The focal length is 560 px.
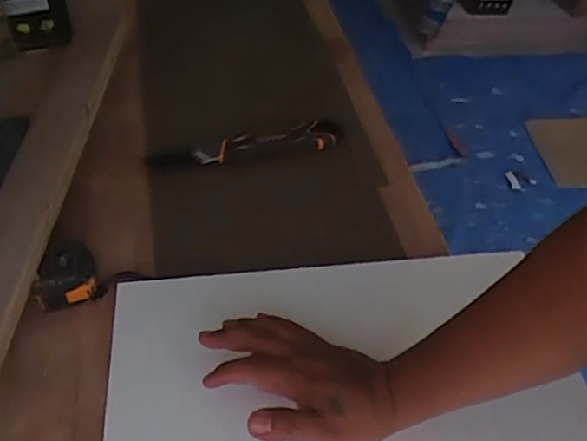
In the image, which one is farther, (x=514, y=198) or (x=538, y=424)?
(x=514, y=198)

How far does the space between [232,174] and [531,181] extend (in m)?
1.173

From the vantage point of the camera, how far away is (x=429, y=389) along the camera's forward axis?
1.403ft

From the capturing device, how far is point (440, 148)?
1598 millimetres

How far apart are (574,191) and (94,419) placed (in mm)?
1459

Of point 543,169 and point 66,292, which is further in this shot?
point 543,169

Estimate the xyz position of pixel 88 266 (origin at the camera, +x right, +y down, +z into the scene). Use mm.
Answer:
(-202, 46, 556)

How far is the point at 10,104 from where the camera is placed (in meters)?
0.715

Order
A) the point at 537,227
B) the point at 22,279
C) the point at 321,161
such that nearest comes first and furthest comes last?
the point at 22,279
the point at 321,161
the point at 537,227

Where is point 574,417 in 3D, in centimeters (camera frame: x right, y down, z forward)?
(27.8, 19.6, 55.9)

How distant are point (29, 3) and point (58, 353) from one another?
53.7cm

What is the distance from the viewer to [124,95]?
2.549 ft

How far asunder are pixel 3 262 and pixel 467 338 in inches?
16.71

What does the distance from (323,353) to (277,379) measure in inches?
2.09

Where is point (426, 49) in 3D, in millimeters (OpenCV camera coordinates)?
(436, -563, 1853)

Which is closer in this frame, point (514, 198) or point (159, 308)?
point (159, 308)

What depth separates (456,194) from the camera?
154.7cm

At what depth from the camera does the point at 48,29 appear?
2.804ft

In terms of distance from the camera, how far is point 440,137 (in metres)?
1.603

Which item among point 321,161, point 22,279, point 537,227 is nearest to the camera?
point 22,279

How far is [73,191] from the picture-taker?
61.1 cm

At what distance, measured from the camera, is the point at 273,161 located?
0.686 meters

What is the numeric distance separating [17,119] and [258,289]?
414 mm
